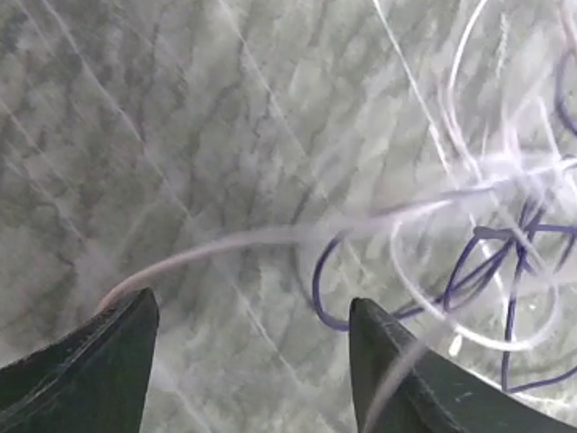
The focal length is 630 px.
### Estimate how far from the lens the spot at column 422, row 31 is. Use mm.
178mm.

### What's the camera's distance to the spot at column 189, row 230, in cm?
15.7cm.

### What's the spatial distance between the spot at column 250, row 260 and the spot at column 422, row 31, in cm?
8.0cm.

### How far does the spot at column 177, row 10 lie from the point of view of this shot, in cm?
14.2cm.

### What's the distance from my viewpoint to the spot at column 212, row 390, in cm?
17.3cm.

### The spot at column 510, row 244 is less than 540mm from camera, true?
Yes.

